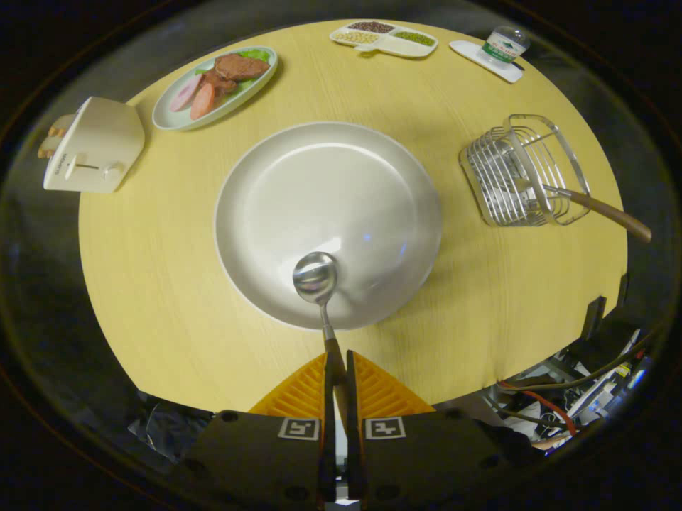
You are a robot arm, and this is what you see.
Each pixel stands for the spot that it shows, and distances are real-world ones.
dist the point at <298, 363> to the point at <309, 294>? Round it. Tell me briefly.
The distance is about 10 cm.
Compute the depth of the point at <298, 363> in camera coordinates. Round it. Tell me briefly.
22 cm.
Estimate how far the point at <391, 212> lies from the point at <456, 376> in the physical scene. Round it. Tell me briefly.
I'd say 22 cm.
What's the distance to the point at <317, 229> from the camera position? Round it. Tell me briefly.
Depth: 21 cm.
Where along the depth axis is the point at <456, 376>, counting from the camera? Round it. Tell me briefly.
21 cm or so.
